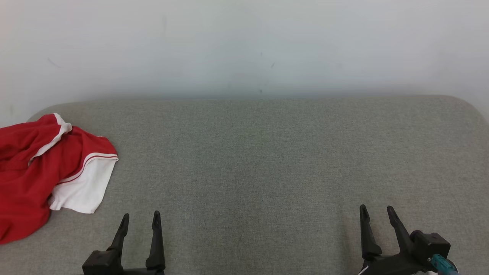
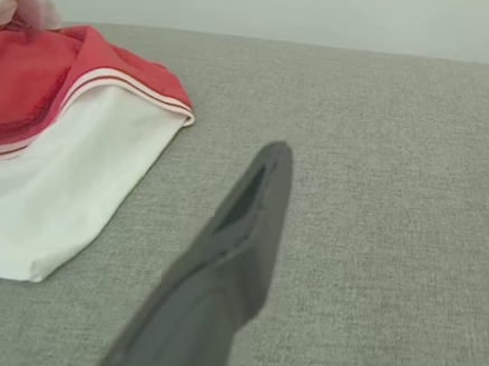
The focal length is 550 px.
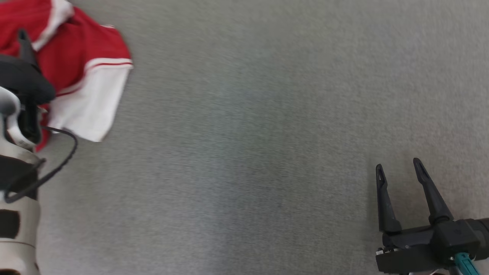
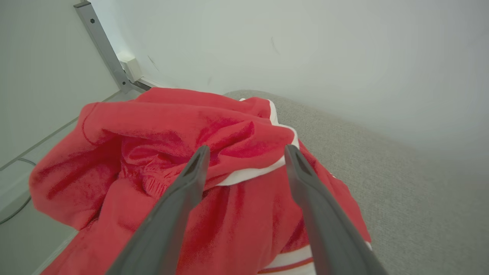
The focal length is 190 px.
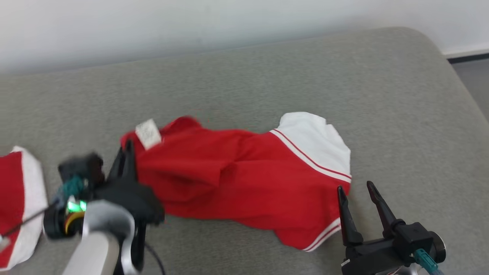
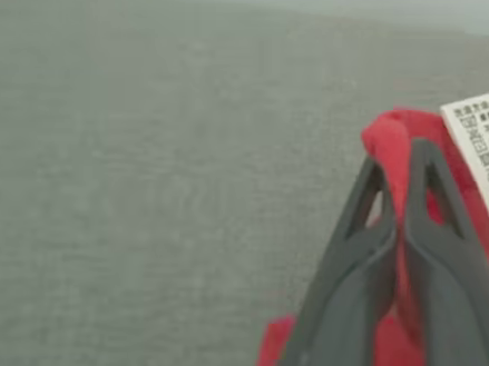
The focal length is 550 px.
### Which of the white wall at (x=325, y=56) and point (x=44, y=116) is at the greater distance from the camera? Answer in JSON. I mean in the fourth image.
{"result": "point (x=44, y=116)"}

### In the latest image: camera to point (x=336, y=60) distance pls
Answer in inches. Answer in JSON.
{"result_in": 12.9}

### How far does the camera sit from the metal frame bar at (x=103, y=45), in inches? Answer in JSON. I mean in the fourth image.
{"result_in": 24.5}

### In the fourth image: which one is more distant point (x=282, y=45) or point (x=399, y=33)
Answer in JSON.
{"result": "point (x=282, y=45)"}

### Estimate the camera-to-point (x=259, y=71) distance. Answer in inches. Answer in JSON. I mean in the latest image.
{"result_in": 12.6}

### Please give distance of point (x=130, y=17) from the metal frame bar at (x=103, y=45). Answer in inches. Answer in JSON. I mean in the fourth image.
{"result_in": 6.0}

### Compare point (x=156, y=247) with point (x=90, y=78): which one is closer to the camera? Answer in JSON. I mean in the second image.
{"result": "point (x=156, y=247)"}

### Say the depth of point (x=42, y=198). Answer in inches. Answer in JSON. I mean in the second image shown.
{"result_in": 11.4}

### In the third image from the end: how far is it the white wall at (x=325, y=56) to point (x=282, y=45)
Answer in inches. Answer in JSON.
{"result_in": 3.8}

